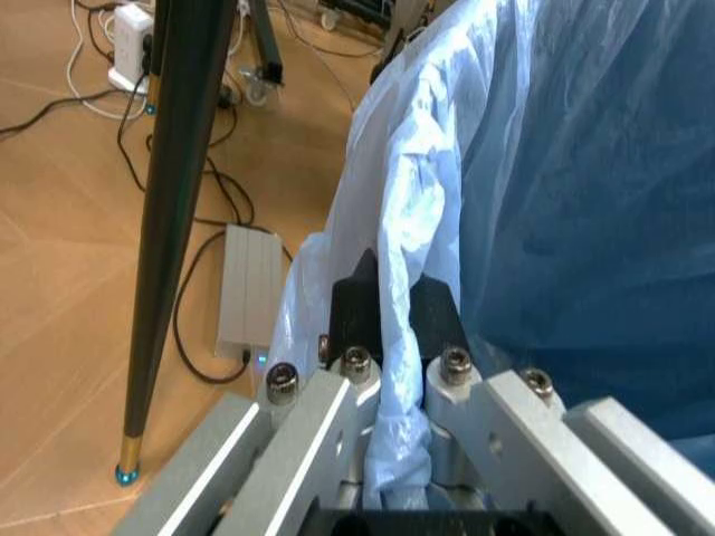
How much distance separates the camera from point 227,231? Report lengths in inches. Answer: That's 33.0 in.
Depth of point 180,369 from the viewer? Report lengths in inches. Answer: About 26.5 in.
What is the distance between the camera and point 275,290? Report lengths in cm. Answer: I'd say 80.8 cm.
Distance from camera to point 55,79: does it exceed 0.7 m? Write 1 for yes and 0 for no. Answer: 1
